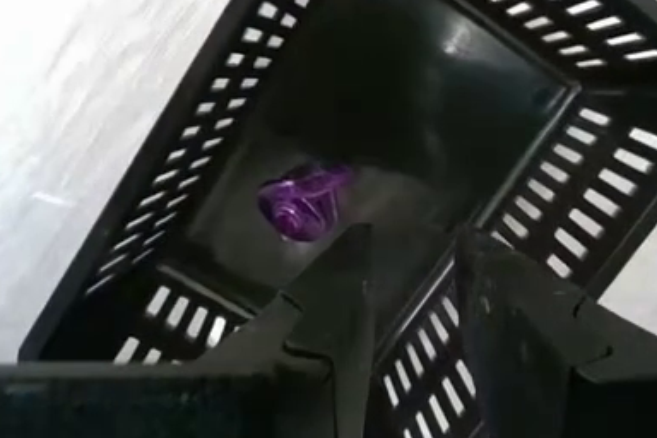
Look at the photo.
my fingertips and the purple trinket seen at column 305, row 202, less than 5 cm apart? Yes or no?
no
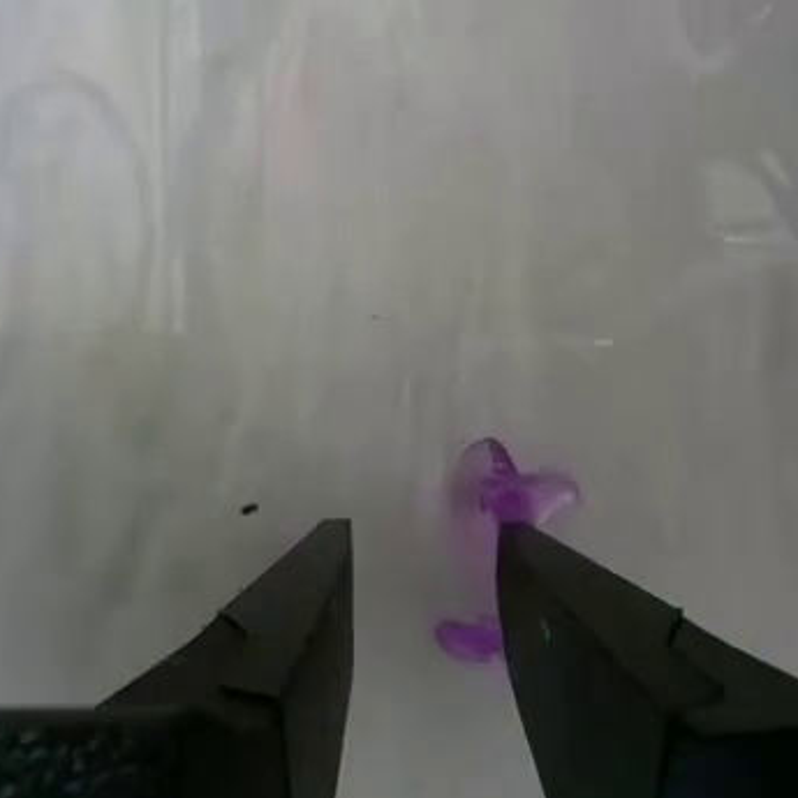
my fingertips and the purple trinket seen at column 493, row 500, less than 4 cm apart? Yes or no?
yes
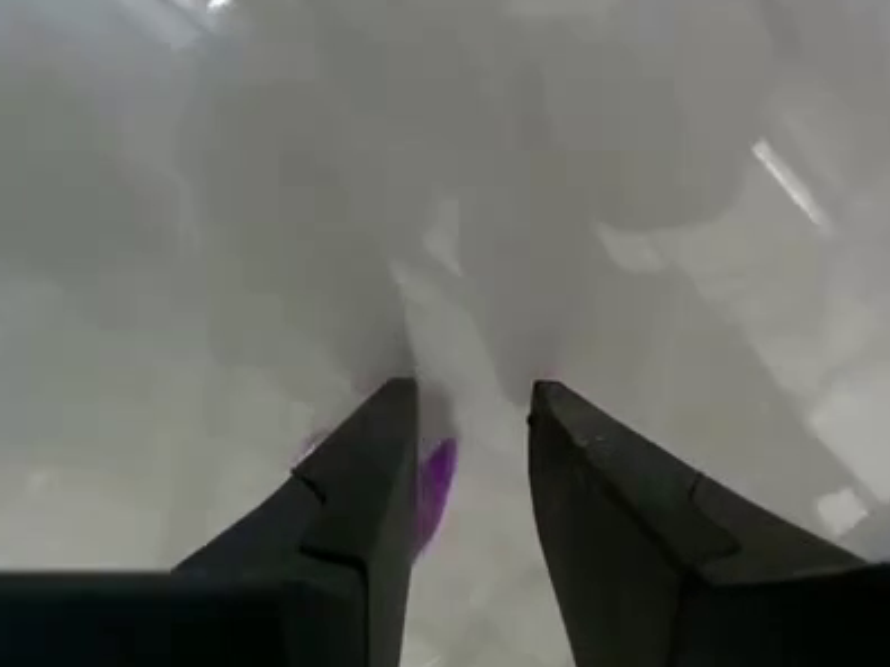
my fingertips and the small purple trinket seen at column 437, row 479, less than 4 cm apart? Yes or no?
yes
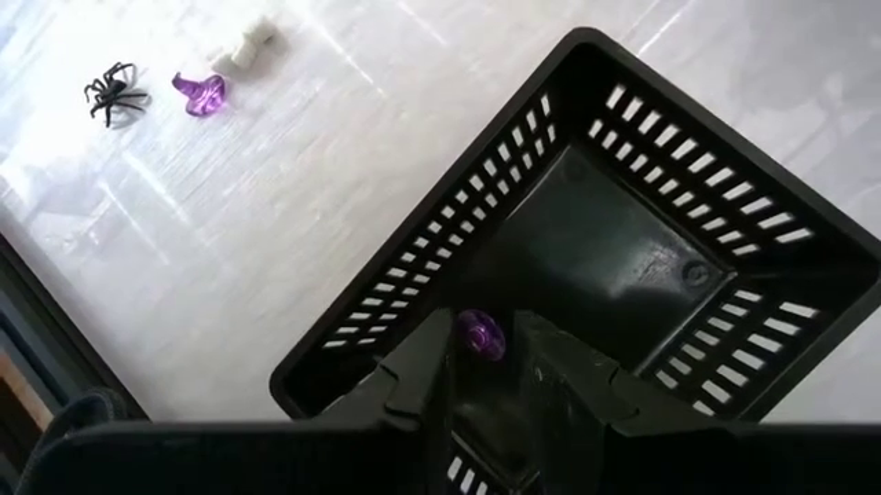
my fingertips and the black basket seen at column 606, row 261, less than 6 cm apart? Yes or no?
no
